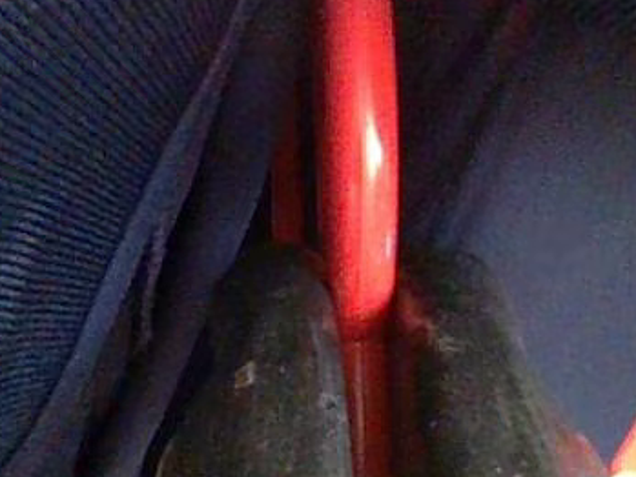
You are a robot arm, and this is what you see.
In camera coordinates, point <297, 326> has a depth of 0.070m.
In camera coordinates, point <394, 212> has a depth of 0.082m.
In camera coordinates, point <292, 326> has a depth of 0.070m.
